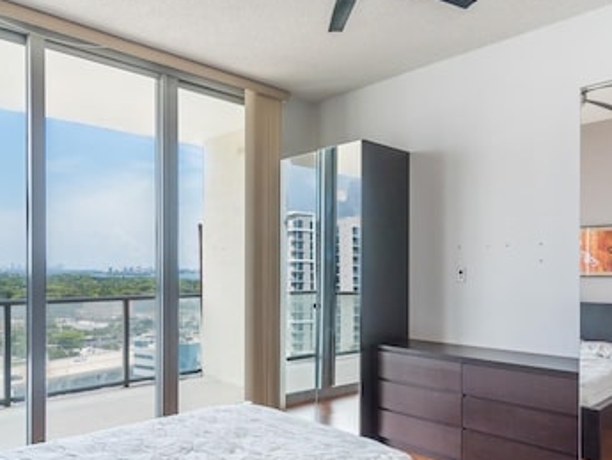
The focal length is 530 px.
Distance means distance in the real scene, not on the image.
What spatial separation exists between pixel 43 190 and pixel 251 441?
6.99 feet

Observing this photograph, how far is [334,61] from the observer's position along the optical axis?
13.2ft

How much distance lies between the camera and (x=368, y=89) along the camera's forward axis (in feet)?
15.1

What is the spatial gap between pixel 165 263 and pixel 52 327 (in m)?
0.85

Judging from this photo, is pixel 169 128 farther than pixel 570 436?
Yes

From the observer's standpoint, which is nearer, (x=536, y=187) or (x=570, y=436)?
(x=570, y=436)

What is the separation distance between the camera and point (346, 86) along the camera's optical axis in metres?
4.62

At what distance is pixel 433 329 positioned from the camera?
3.97 metres

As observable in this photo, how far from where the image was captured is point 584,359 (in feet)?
8.89

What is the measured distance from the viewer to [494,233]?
3636 mm

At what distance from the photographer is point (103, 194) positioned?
12.2 ft

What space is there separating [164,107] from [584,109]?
282cm

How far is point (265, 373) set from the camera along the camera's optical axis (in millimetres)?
4294

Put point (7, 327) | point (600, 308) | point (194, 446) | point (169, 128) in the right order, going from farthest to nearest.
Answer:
point (169, 128), point (7, 327), point (600, 308), point (194, 446)

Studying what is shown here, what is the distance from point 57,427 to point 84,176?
5.51 ft

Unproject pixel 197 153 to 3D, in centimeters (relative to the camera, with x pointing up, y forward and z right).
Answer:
(59, 422, -84)

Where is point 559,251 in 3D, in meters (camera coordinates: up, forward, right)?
(-0.14, 3.28, 1.63)

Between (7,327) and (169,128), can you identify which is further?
(169,128)

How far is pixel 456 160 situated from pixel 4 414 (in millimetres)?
3529

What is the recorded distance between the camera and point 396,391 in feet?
12.0

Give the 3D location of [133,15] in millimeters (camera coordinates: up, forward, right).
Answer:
(1288, 3305, -1028)

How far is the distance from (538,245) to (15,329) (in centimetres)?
336

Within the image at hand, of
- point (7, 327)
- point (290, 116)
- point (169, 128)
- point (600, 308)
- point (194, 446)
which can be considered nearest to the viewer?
point (194, 446)
